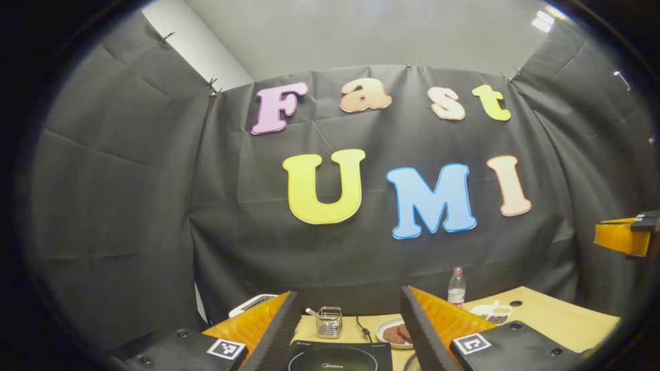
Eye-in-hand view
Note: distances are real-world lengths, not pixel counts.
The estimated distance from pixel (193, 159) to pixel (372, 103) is 41.3 in.
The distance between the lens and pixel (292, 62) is 99.6 in.
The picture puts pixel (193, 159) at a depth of 40.5 in.
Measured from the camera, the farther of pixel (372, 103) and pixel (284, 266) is pixel (372, 103).
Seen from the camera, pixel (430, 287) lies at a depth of 27.9 in.
